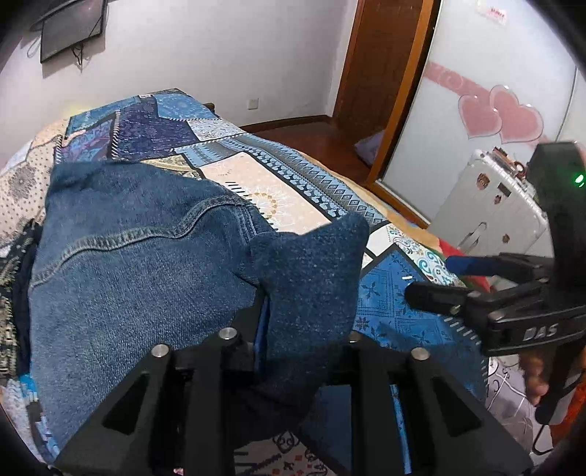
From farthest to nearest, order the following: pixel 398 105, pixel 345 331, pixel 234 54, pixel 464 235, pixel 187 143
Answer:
pixel 234 54 > pixel 398 105 > pixel 464 235 > pixel 187 143 > pixel 345 331

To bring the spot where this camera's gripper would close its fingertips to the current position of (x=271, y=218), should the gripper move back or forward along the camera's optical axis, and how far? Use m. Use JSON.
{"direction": "forward", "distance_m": 0.140}

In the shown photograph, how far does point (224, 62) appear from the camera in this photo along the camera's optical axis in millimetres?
1095

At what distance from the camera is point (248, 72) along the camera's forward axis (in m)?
1.256

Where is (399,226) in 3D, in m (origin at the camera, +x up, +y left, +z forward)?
(0.013, -0.152, 0.298)

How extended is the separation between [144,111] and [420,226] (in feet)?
4.201

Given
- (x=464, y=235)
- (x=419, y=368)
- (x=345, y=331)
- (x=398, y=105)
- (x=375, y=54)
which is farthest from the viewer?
(x=375, y=54)

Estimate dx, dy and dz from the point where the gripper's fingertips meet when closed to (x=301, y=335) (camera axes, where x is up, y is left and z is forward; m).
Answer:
(-0.004, -0.003, -0.049)

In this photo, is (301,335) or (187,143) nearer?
(301,335)

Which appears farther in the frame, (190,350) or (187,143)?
(187,143)

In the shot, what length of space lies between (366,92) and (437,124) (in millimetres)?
1025

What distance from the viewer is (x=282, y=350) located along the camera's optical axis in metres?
0.082

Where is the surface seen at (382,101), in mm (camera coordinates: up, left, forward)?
(1089, -725, 1485)

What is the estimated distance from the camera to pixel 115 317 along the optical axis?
8.6cm

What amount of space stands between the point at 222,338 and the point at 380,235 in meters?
0.237

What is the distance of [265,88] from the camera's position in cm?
144.3

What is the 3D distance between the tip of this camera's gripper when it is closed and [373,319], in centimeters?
10.7

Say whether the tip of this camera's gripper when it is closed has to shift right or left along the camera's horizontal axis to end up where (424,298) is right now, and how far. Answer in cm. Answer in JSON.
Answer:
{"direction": "right", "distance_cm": 8.2}

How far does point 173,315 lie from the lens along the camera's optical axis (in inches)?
3.95

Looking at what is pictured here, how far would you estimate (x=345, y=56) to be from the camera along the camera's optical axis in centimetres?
150.7

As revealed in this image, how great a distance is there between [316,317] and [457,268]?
17.8 cm

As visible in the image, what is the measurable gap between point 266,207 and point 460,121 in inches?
39.53

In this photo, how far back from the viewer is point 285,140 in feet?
5.292

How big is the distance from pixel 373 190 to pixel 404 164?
0.254 m

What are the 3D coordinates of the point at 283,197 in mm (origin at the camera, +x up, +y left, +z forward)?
(52, 14, 298)

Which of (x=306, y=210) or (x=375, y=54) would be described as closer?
(x=306, y=210)

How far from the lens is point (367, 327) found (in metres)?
0.186
